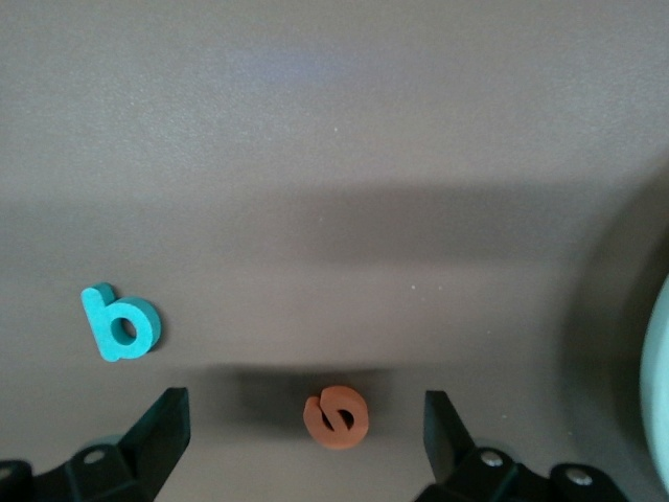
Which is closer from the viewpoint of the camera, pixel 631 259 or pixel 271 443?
pixel 631 259

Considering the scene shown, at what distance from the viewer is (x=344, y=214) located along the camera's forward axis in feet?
0.511

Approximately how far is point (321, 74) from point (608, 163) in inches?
4.35

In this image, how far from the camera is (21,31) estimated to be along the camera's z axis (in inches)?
5.76

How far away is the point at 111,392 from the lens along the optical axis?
17.5cm

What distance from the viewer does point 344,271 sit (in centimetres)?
16.0

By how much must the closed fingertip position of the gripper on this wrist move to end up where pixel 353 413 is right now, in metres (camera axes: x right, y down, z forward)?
(0.018, 0.006, 0.001)

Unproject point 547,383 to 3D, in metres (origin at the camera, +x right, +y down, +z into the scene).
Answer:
(0.087, 0.054, 0.166)

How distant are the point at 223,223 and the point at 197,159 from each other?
1.02 inches

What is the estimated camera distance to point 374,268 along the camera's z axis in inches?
6.28

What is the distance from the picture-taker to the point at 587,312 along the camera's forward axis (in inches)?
6.24

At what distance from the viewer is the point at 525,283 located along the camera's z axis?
0.519ft

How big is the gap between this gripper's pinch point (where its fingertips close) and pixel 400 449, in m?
0.048

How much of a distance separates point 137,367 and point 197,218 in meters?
0.072

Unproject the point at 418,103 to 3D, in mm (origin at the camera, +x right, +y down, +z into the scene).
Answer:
(30, -54, 147)

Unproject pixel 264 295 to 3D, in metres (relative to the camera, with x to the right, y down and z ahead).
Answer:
(-0.029, 0.017, 0.163)

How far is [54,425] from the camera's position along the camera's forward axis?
0.180m

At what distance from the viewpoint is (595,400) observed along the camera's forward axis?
0.165m

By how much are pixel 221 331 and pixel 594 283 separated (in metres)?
0.150

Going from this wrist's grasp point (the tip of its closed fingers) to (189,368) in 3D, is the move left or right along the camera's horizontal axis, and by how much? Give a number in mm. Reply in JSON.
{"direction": "left", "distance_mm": 52}

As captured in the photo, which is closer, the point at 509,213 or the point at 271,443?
the point at 509,213

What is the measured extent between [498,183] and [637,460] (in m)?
0.133

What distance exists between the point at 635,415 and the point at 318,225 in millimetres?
152

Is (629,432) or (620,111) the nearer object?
(620,111)

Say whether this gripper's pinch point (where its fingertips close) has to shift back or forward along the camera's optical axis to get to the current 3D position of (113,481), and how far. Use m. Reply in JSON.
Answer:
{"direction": "back", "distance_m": 0.067}
